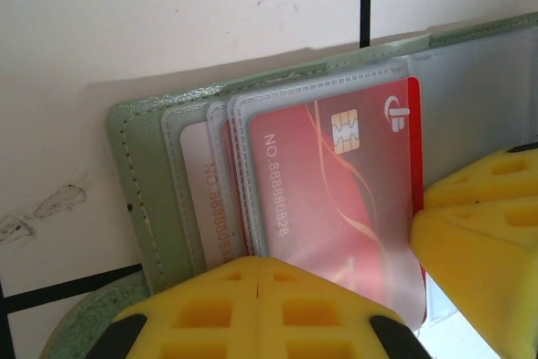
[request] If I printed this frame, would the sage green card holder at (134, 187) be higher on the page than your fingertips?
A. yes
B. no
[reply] A
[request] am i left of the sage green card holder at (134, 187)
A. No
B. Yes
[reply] A
